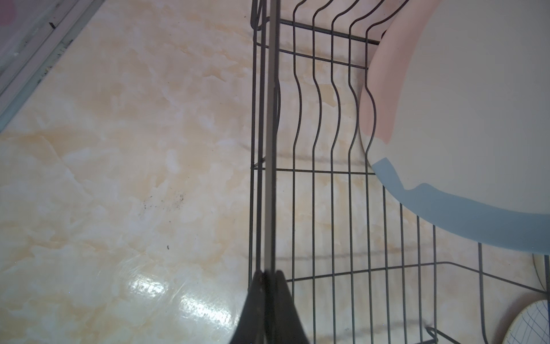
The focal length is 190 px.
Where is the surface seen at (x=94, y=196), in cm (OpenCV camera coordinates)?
(-17.6, 2.3, 19.6)

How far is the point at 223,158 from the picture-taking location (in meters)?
0.228

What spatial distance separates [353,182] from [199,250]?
21.2 centimetres

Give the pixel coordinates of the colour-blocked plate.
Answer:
[461, 119]

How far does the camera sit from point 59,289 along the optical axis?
0.605 feet

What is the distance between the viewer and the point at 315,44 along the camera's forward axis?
0.261m

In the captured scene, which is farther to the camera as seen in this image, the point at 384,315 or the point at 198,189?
the point at 384,315

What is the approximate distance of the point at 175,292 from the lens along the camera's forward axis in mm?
209

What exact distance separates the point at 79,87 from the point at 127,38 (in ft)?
0.230

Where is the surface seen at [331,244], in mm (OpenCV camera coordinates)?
(83, 89, 252)

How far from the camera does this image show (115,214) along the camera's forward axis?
0.199m

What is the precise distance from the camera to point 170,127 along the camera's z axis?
0.710 feet

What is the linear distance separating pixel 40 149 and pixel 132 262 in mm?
136

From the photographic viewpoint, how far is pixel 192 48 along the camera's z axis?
0.227 m

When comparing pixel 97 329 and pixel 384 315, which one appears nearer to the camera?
pixel 97 329

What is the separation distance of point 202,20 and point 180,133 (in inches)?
5.20

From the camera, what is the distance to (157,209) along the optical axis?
20.9 cm

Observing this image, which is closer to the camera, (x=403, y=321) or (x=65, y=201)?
(x=65, y=201)
